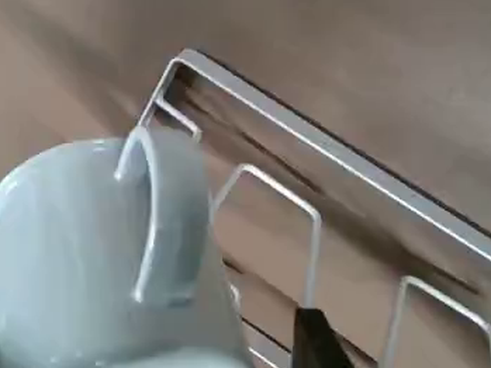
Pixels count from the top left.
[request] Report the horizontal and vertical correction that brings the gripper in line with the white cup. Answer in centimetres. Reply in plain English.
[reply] Needs 0.2 cm left and 2.0 cm up to point at the white cup.
